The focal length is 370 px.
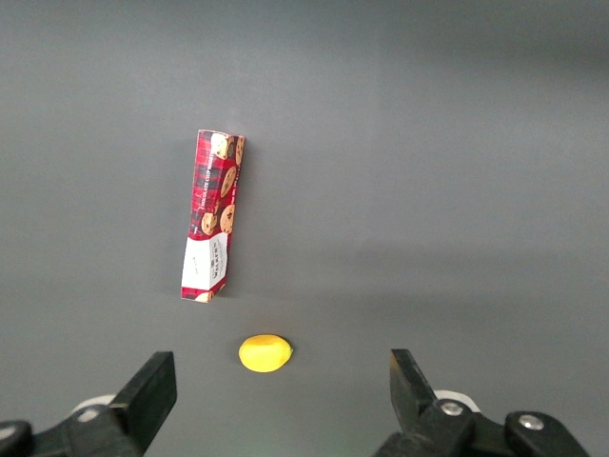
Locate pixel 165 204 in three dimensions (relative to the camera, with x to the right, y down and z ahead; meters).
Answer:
(-0.214, -0.044, 0.555)

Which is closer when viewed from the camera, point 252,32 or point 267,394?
point 252,32

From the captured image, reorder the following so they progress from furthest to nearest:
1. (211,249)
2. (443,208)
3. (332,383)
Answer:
(332,383) > (443,208) > (211,249)

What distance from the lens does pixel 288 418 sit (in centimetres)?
64.0

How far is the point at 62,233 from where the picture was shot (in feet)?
1.852

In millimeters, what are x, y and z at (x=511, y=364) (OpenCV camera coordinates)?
(349, 223, 626)

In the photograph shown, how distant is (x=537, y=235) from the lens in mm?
580

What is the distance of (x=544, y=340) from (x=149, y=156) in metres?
0.700

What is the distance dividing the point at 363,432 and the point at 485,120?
1.821 ft

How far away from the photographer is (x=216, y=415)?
2.086 ft

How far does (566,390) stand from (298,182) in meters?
0.588

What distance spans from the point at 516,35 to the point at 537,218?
27.0 centimetres

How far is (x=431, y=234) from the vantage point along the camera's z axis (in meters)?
0.576

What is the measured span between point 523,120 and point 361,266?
1.063 feet

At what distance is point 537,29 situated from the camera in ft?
1.695

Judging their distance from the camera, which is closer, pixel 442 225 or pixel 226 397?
pixel 442 225

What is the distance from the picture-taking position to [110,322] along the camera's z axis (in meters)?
0.595

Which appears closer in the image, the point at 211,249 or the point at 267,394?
the point at 211,249

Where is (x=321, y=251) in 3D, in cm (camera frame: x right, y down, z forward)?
(2.2, 2.9, 57.9)

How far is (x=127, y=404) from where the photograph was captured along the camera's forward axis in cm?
10.5

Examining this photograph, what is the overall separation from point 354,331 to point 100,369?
429 millimetres

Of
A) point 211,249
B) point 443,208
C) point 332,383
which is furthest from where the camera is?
point 332,383

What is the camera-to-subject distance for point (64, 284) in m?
0.580
